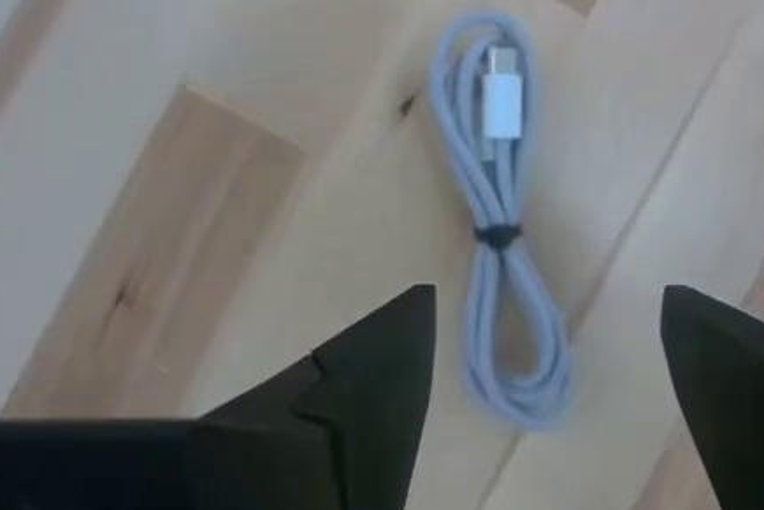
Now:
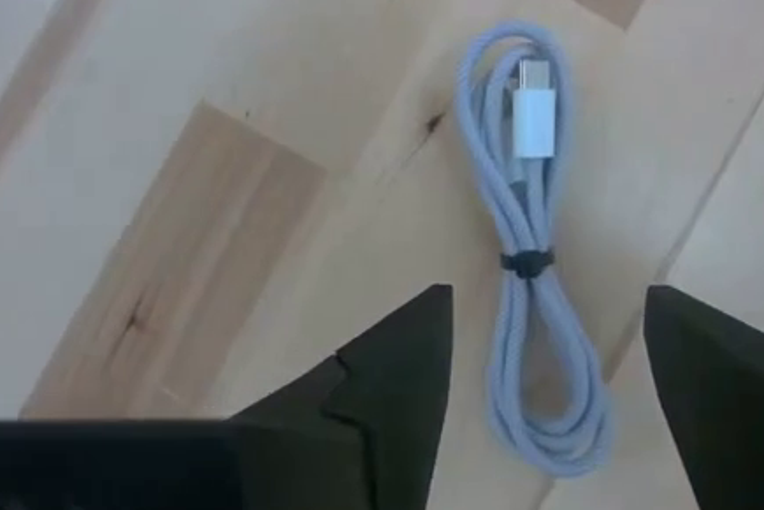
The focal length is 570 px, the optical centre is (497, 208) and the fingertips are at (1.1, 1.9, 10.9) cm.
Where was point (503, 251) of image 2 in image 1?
[475, 226]
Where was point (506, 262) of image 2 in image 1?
[479, 236]
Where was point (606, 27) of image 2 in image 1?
[569, 14]
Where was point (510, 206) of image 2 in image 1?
[481, 184]
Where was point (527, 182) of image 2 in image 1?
[497, 161]
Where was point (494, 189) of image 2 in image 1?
[466, 167]
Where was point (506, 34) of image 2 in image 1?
[476, 21]
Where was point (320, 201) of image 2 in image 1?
[300, 181]
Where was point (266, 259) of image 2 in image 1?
[250, 237]
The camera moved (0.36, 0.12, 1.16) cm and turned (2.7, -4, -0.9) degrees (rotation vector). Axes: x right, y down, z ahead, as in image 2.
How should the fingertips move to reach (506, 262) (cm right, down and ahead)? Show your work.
Same point in image 1: (479, 236)
Lens distortion: small
Without the rotation = (479, 236) rotated by (-2.7, 4, 0.9) degrees = (518, 263)
Parallax in x = 518 - 506 = 12 px
Pixels from centre = 518 - 497 = 21 px
Depth = (focal length * move right - pixels from centre * move ahead) / parallax = (570 * 0.36 - 21 * 1.16) / 12 = (205.2 - 24.36) / 12 = 180.84 / 12 = 15.1 cm
Right of the camera = (x - centre x) * depth / focal length = (506 - 497) * 15.1 / 570 = 0.2 cm
Down from the camera = (y - centre y) * depth / focal length = (262 - 208) * 15.1 / 570 = 1.4 cm
From the fingertips = (right, down, depth) - fingertips = (0.2, 1.4, 15.1) - (1.1, 1.9, 10.9) = (-0.9, -0.5, 4.2) cm
Would the fingertips close on that exact spot? no
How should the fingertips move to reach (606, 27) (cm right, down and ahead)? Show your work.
Same point in image 1: (569, 14)
Lens distortion: small
Without the rotation = (569, 14) rotated by (-2.7, 4, 0.9) degrees = (611, 43)
Parallax in y = 43 - 27 = 16 px
Pixels from centre = 43 - 208 = -165 px
Depth = (focal length * move down - pixels from centre * move ahead) / parallax = (570 * 0.12 - (-165) * 1.16) / 16 = (68.4 - (-191.4)) / 16 = 259.8 / 16 = 16.2 cm
Right of the camera = (x - centre x) * depth / focal length = (606 - 497) * 16.2 / 570 = 3.1 cm
Down from the camera = (y - centre y) * depth / focal length = (27 - 208) * 16.2 / 570 = -5.1 cm
From the fingertips = (right, down, depth) - fingertips = (3.1, -5.1, 16.2) - (1.1, 1.9, 10.9) = (2.0, -7.0, 5.3) cm
Would the fingertips close on that exact spot? no
